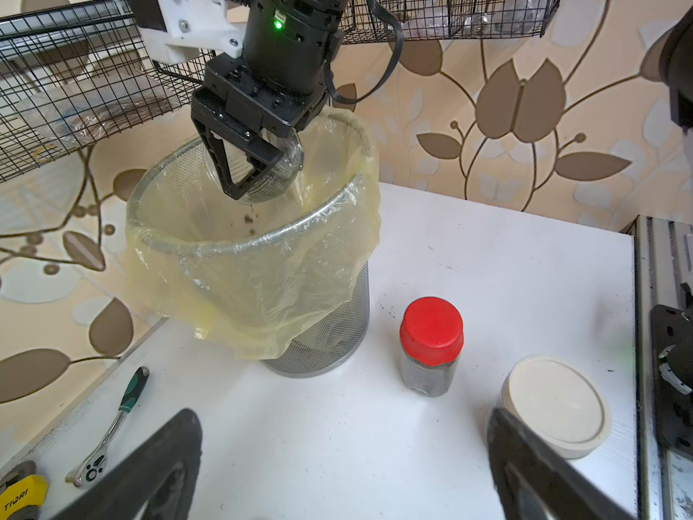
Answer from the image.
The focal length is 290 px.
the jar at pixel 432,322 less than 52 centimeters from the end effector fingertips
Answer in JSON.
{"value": true}
